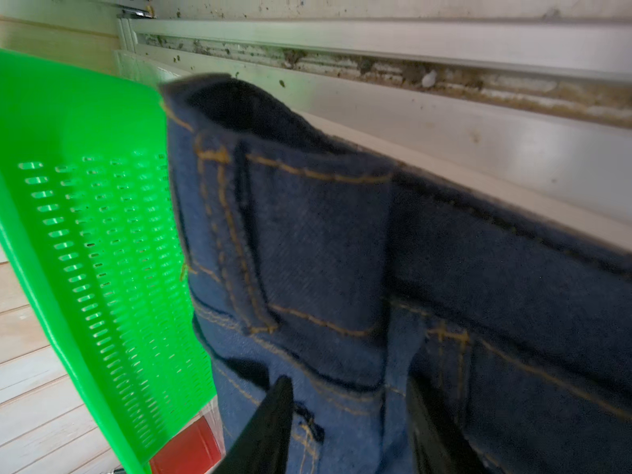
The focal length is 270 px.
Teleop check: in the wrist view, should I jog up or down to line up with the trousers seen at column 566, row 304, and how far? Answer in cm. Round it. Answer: 5cm up
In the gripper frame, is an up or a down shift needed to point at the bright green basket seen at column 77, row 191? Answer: up
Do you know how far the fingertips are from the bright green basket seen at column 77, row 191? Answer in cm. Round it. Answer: 18cm
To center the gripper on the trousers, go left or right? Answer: right
